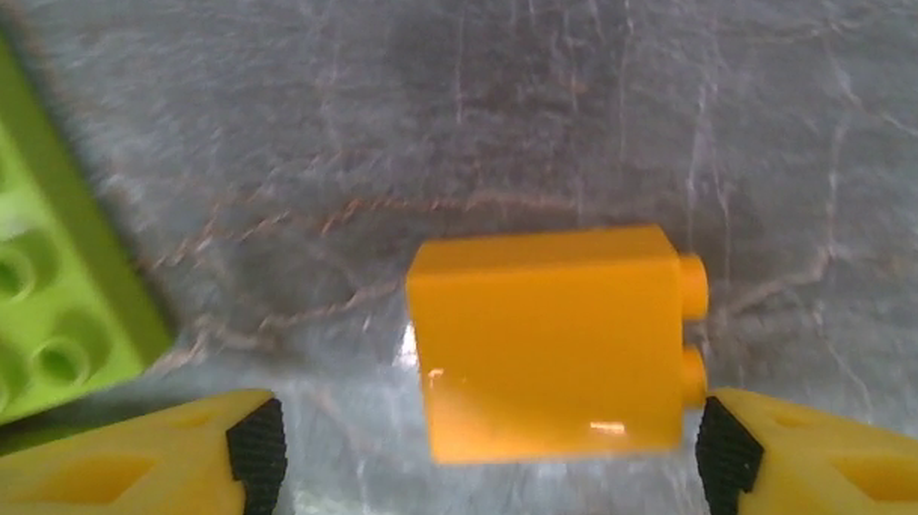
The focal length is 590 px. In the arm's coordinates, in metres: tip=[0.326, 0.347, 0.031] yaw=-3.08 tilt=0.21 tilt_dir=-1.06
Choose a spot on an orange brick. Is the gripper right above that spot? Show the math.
Orange brick: at (550, 342)
Going straight down, the gripper lands at: (490, 415)
Error right in the picture ≈ 0.009 m
Error up in the picture ≈ 0.016 m
Picture right, in the arm's axes = (cos(yaw), sin(yaw)) = (cos(-3.08), sin(-3.08)) = (-0.998, -0.062)
Picture up, in the arm's axes = (-sin(yaw), cos(yaw)) = (0.062, -0.998)
Move = error right × picture right + error up × picture up = 0.009 × (-0.998, -0.062) + 0.016 × (0.062, -0.998) = (-0.008, -0.017) m
New position = tip + move = (0.326, 0.347) + (-0.008, -0.017) = (0.318, 0.330) m
Length of the move = √((-0.008)² + (-0.017)²) = 0.019 m
Lined up (within 0.02 m)? 0.019 < 0.02, so yes
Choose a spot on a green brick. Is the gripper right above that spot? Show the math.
Green brick: at (53, 289)
Going straight down, the gripper lands at: (490, 415)
Error right in the picture ≈ -0.070 m
Error up in the picture ≈ 0.020 m
Picture right, in the arm's axes = (cos(yaw), sin(yaw)) = (cos(-3.08), sin(-3.08)) = (-0.998, -0.062)
Picture up, in the arm's axes = (-sin(yaw), cos(yaw)) = (0.062, -0.998)
Move = error right × picture right + error up × picture up = -0.070 × (-0.998, -0.062) + 0.020 × (0.062, -0.998) = (0.071, -0.016) m
New position = tip + move = (0.326, 0.347) + (0.071, -0.016) = (0.397, 0.331) m
Length of the move = √(0.071² + (-0.016)²) = 0.073 m
Lined up (within 0.02 m)? 0.073 ≥ 0.02, so no
